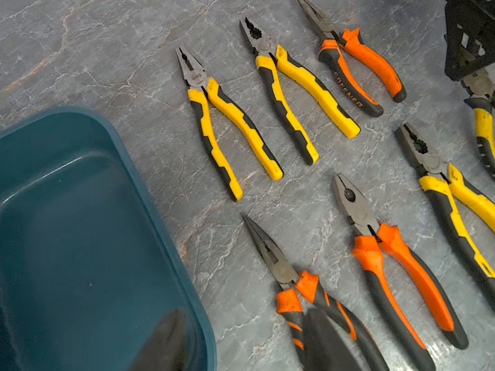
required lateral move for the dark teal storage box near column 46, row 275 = left
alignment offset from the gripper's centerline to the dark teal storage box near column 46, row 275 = 168 millimetres to the left / 121 millimetres down
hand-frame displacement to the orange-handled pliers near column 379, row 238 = 125 millimetres to the right / 95 millimetres down / 146 millimetres forward
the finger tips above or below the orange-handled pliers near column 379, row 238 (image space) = below
